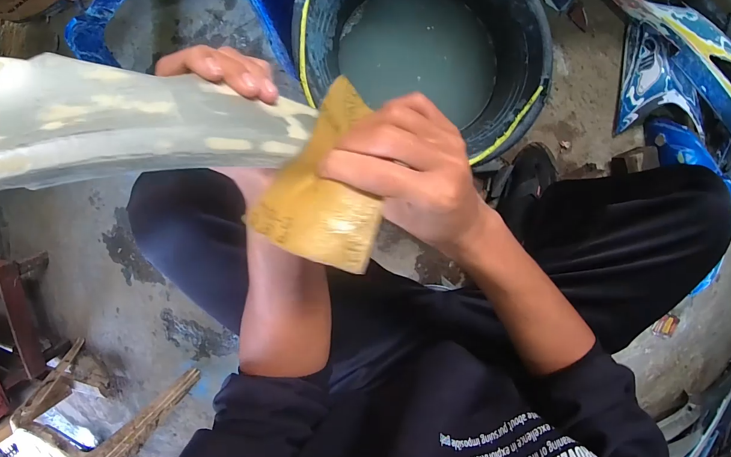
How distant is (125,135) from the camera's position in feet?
0.412

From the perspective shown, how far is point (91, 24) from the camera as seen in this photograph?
0.402 metres

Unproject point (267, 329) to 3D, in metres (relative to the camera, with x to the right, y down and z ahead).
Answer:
(-0.080, 0.086, 0.297)

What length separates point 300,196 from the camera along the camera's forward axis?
215 millimetres

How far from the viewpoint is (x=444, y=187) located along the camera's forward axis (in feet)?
0.698

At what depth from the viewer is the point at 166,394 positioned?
73.9 centimetres

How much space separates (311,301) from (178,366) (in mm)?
764

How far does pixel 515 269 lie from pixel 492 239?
0.035m

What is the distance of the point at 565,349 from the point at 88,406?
55.78 inches

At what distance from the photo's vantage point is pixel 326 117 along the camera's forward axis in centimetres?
23.9

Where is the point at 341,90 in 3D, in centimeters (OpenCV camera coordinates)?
(-1.5, -9.9, 25.3)

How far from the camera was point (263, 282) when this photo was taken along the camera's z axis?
0.896 feet

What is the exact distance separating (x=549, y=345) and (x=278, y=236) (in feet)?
0.846

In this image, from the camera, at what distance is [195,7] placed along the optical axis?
0.633 metres

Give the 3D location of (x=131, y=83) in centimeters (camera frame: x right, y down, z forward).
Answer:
(-10.9, -6.8, 14.0)

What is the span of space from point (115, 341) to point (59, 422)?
29.22 inches

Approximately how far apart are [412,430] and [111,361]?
0.998m

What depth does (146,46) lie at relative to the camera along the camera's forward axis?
2.156ft
